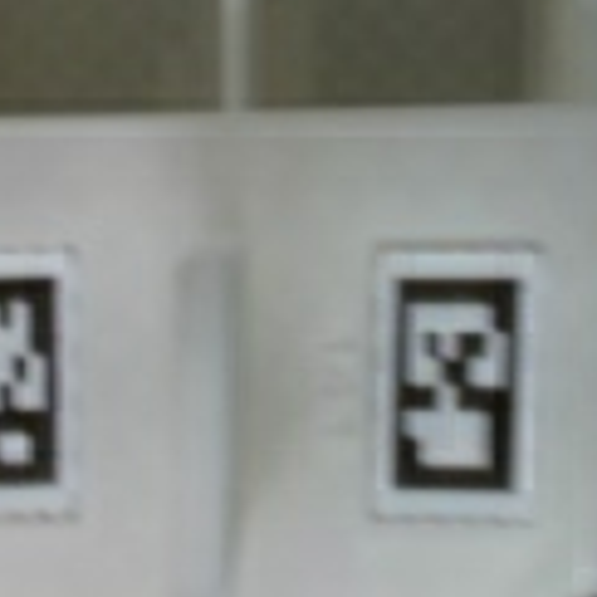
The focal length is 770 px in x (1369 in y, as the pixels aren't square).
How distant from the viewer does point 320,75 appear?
17.3 cm

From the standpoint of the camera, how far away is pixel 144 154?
0.404 ft

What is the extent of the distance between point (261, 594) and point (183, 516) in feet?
0.079

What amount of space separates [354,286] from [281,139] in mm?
18

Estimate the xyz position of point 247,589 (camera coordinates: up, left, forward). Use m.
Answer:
(-0.027, 0.008, 0.130)

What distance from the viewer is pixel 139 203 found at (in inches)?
4.88

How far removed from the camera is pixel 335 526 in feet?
0.419

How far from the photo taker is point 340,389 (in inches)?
4.93

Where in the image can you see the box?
(242, 305)

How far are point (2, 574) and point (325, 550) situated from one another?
54mm

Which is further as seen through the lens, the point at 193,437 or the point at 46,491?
the point at 46,491

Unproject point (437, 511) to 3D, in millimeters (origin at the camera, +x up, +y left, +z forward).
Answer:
(-19, -23, 127)

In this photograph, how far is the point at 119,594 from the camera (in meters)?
0.131

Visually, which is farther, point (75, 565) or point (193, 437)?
point (75, 565)

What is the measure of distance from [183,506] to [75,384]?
0.028 m

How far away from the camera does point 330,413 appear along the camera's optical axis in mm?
126

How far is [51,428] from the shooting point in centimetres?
12.9
